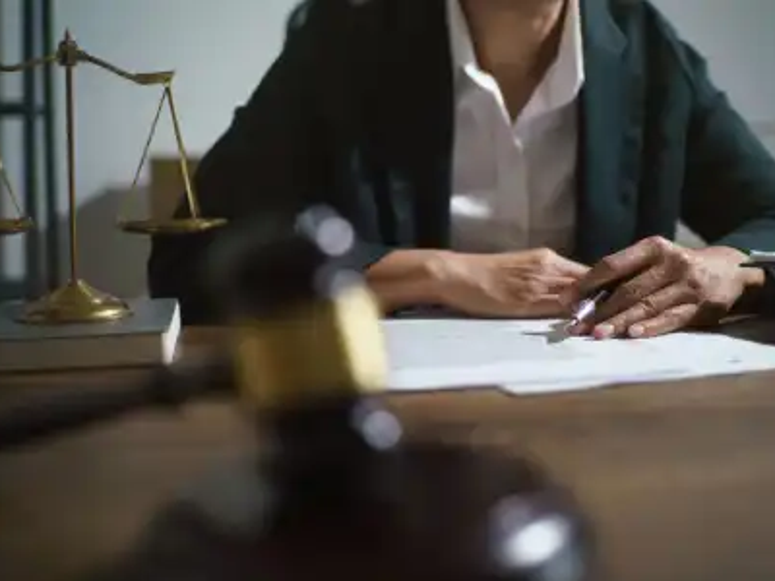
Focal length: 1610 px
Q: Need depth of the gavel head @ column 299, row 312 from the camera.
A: The gavel head @ column 299, row 312 is at a depth of 72.6 cm.
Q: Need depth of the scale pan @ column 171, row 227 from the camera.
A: The scale pan @ column 171, row 227 is at a depth of 118.7 cm.
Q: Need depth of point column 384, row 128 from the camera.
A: Point column 384, row 128 is at a depth of 161.6 cm.
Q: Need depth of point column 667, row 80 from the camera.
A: Point column 667, row 80 is at a depth of 168.9 cm.
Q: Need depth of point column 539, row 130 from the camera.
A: Point column 539, row 130 is at a depth of 165.0 cm.
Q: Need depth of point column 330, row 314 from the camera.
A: Point column 330, row 314 is at a depth of 72.7 cm.
